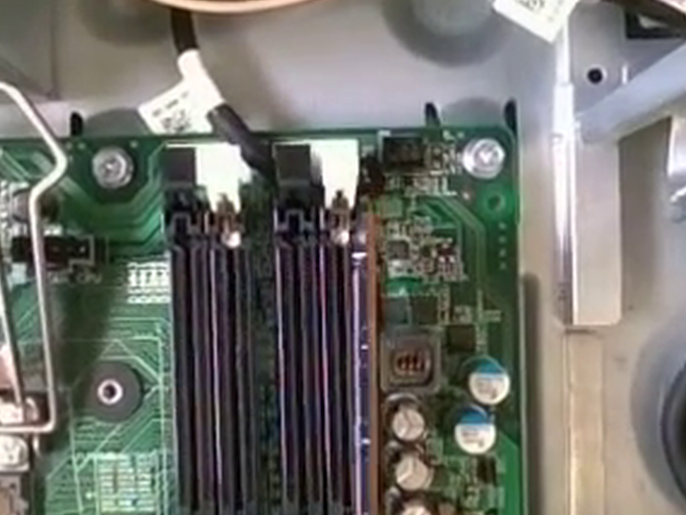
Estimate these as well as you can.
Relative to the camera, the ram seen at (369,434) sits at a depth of 17.7 centimetres.
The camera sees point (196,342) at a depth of 17.9 centimetres.
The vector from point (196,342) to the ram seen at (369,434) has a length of 3.7 centimetres.
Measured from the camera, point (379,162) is 18.5 centimetres away.
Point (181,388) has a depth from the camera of 17.9 centimetres.
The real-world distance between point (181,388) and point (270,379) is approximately 1.7 centimetres.
